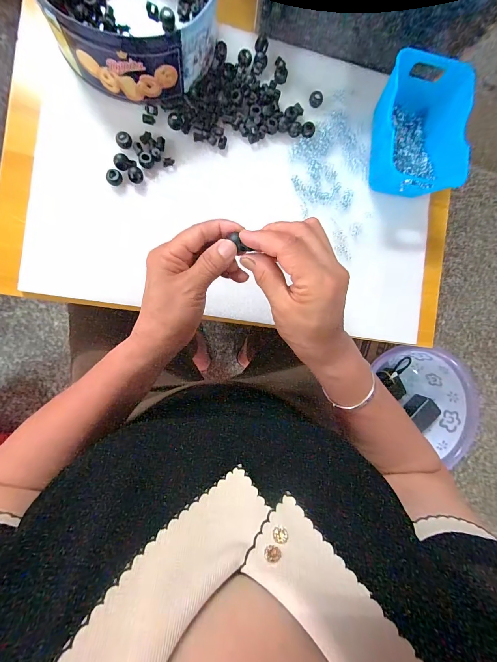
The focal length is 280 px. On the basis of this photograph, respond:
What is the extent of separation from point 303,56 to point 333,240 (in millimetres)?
243

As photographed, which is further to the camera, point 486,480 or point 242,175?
point 486,480

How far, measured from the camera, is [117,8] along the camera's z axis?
337 millimetres

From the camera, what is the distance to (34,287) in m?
0.332

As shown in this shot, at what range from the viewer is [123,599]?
0.138m

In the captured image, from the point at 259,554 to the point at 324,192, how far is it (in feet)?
1.296

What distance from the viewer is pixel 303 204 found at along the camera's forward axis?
0.376 m

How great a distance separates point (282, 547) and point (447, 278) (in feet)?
3.608

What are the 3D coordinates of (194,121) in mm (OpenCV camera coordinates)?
(-66, -257, 343)

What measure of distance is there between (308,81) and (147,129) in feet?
0.734

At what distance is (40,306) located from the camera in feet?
2.647

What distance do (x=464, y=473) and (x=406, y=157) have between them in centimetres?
111.1

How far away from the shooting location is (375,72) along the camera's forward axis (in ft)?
1.300

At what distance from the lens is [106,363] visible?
0.255m

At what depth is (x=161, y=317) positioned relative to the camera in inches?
9.05

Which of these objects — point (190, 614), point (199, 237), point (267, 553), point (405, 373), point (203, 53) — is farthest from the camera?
point (405, 373)

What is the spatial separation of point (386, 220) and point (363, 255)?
0.196 ft

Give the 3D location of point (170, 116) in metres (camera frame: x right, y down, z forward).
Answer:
(-0.093, -0.256, 0.335)

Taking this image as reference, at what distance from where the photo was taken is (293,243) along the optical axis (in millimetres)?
207

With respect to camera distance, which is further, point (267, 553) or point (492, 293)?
point (492, 293)

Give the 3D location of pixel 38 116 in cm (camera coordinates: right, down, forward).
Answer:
(-24.4, -24.9, 32.6)

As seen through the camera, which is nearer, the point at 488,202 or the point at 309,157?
the point at 309,157

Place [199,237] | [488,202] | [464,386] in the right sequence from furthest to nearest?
[488,202] → [464,386] → [199,237]
